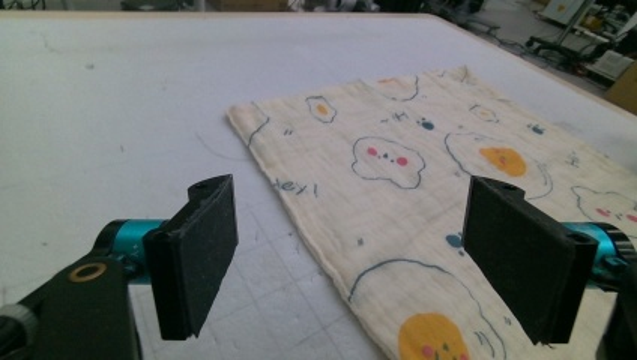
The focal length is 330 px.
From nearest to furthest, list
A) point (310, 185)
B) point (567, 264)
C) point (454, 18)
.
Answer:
point (567, 264) → point (310, 185) → point (454, 18)

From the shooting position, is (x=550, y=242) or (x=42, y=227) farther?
(x=42, y=227)

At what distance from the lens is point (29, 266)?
13.0cm

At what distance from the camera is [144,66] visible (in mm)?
257

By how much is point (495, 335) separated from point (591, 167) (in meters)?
0.222

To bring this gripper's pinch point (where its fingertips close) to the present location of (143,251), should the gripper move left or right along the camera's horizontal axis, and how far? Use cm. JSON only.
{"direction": "left", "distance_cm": 4.8}

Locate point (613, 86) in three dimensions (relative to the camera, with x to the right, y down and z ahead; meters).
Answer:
(2.239, -0.715, 2.461)

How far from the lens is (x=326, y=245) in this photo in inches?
6.56

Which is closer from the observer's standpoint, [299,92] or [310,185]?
[310,185]

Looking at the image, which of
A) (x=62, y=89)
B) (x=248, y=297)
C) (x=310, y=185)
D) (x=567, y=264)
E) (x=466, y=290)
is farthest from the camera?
(x=62, y=89)

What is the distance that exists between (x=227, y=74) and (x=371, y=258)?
197mm

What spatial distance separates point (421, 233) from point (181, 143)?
0.503 ft

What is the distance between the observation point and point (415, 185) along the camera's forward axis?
215mm

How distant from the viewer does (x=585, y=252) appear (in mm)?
63

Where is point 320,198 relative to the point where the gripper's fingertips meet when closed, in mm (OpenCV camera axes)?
(-9, 3, 76)

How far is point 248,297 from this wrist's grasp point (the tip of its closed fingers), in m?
0.063

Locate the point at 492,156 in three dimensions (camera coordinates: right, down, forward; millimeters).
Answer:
(139, -19, 261)

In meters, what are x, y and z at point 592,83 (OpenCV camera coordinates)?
(2.255, -0.800, 2.666)

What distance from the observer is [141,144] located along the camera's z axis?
0.632 feet

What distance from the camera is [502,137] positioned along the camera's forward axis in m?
0.289

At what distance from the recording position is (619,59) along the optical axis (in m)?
2.578

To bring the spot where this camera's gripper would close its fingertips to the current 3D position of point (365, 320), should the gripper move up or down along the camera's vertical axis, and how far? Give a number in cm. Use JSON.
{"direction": "down", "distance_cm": 5.4}

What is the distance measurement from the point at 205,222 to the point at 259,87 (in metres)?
0.210

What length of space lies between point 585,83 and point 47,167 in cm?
345.6

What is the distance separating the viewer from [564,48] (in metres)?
2.940

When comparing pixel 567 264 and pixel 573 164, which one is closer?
pixel 567 264

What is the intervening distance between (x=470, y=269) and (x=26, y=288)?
20.0cm
